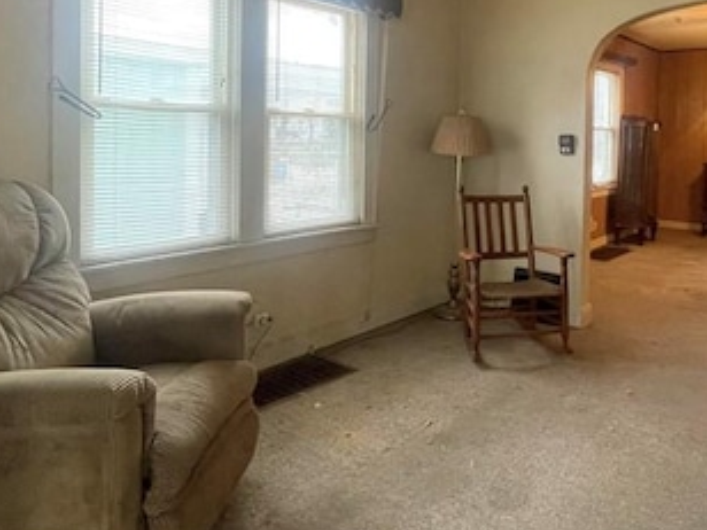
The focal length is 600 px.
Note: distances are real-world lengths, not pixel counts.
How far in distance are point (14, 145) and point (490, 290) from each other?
237cm

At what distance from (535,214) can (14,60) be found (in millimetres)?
3019

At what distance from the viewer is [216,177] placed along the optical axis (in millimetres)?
3167

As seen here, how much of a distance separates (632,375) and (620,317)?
105 cm

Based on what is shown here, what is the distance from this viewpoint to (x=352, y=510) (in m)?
2.27

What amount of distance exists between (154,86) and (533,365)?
7.90ft

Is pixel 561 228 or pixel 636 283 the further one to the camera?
pixel 636 283

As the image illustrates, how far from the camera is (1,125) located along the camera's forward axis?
8.13 ft

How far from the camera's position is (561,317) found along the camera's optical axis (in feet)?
11.5

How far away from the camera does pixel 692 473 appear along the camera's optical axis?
2273 mm

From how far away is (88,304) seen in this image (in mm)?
2382

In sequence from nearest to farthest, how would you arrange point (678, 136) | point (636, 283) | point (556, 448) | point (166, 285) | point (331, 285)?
1. point (556, 448)
2. point (166, 285)
3. point (331, 285)
4. point (636, 283)
5. point (678, 136)

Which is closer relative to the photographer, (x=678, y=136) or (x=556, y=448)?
(x=556, y=448)

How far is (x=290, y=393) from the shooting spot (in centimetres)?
322

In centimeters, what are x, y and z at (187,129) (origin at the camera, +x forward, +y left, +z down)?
(301, 76, -67)

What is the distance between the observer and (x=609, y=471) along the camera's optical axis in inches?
92.4

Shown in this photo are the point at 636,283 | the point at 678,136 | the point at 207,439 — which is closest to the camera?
the point at 207,439

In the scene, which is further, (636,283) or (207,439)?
(636,283)

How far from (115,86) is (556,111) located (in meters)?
2.59

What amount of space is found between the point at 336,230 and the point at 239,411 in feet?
5.35

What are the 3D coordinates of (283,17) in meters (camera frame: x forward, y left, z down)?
(3.23, 0.37, -1.36)

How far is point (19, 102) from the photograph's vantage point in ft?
8.19

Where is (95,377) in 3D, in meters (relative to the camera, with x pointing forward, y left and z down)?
(1.71, 0.60, 0.25)
